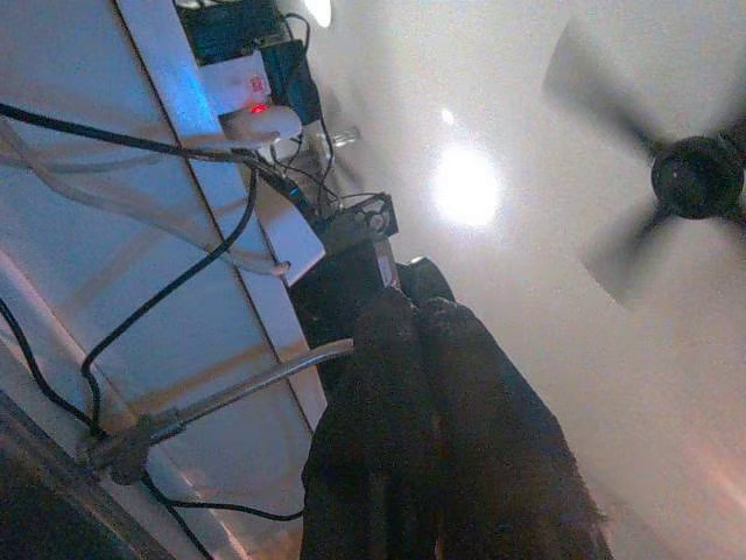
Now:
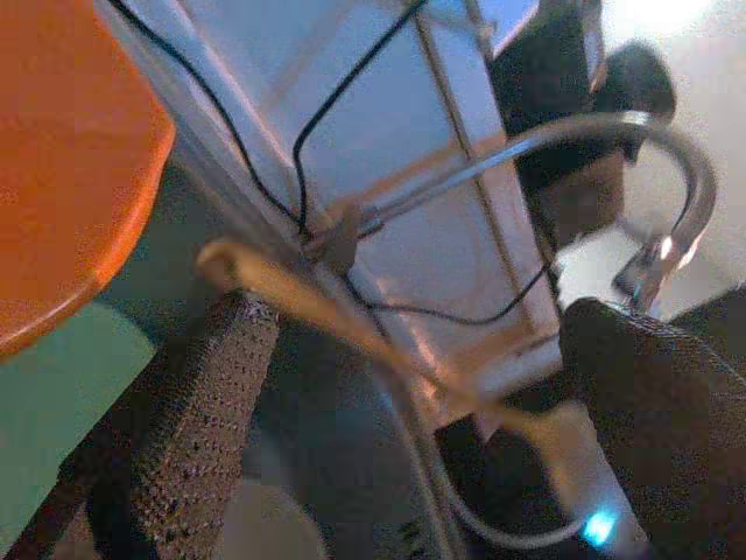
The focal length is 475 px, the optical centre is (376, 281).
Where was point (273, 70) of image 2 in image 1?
[79, 279]
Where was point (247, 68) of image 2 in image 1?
[50, 276]
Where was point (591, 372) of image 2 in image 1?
on the gripper
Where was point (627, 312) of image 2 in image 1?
out of view
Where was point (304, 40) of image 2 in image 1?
[115, 257]
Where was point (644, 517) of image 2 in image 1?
on the gripper
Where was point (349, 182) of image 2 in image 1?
[154, 380]
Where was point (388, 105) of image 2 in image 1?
[197, 314]
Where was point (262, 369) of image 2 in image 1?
on the gripper
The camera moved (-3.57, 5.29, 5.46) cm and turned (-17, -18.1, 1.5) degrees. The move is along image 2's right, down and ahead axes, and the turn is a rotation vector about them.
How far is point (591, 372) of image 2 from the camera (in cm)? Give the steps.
In image 1: it moves with the camera, so can't triangulate
Estimated depth ≈ 9.1 cm
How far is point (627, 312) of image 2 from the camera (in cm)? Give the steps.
In image 1: out of view, so can't triangulate
Estimated depth ≈ 8.8 cm
